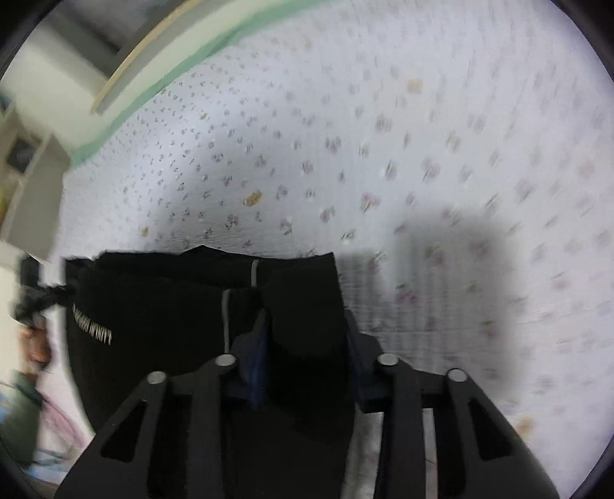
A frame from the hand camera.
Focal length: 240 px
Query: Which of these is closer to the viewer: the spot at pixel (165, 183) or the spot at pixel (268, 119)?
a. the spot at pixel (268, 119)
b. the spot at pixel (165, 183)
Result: a
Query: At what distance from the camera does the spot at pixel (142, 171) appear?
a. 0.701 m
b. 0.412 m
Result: b
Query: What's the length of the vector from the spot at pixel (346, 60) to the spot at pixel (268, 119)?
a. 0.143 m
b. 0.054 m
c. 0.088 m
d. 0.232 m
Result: a
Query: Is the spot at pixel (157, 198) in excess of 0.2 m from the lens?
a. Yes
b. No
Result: a
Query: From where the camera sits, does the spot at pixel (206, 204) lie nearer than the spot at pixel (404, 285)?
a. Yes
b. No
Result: b
